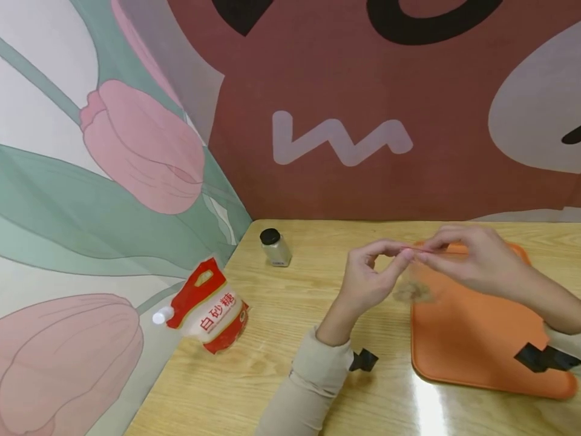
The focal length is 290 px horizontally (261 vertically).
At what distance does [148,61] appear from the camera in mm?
527

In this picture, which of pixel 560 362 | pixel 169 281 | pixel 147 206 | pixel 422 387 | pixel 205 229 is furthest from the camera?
pixel 205 229

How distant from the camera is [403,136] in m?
0.520

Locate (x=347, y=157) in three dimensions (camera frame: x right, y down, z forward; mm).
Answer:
(119, -139, 584)

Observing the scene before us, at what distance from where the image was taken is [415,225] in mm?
678

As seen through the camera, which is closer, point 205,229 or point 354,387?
point 354,387

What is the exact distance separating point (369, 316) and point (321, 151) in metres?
0.375

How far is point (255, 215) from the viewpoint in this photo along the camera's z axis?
2.779ft

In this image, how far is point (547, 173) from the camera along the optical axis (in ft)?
1.623

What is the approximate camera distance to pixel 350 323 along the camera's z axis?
1.190 feet

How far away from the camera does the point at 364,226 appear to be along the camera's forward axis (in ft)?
2.375

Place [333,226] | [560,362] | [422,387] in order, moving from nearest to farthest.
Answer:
[560,362]
[422,387]
[333,226]

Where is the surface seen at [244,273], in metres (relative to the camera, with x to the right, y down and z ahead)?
(-0.105, 0.144, 0.690)

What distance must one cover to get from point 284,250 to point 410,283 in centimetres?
31.0

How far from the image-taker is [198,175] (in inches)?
25.31

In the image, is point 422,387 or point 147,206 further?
point 147,206

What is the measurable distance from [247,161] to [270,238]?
21.2 centimetres

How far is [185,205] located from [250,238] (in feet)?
0.782

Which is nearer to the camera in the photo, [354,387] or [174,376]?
[354,387]

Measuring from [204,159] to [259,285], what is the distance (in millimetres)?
339

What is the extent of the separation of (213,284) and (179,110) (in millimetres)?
391

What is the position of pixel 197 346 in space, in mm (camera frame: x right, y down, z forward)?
(-183, 284, 592)

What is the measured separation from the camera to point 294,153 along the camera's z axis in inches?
24.13
